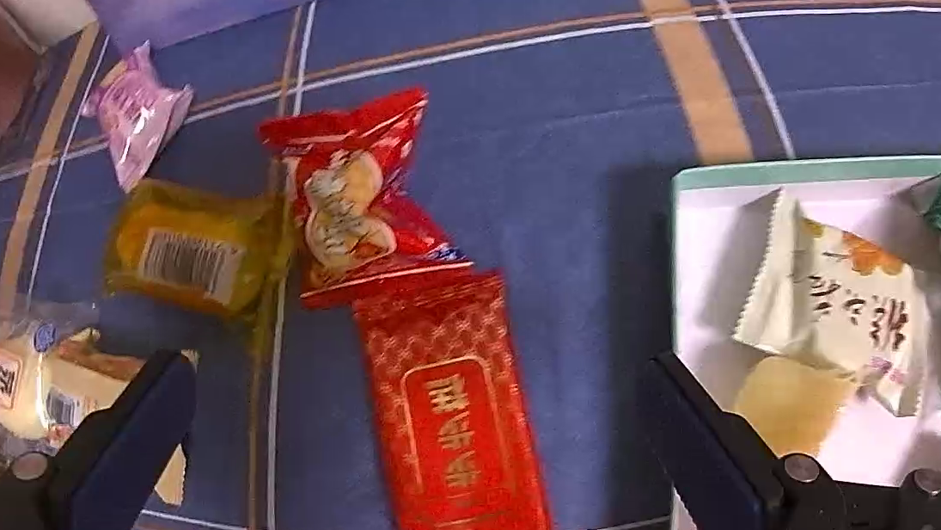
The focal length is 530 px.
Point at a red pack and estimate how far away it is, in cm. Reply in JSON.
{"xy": [365, 238], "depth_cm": 19.1}
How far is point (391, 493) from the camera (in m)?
0.181
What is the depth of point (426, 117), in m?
0.253
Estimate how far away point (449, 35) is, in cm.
27.3
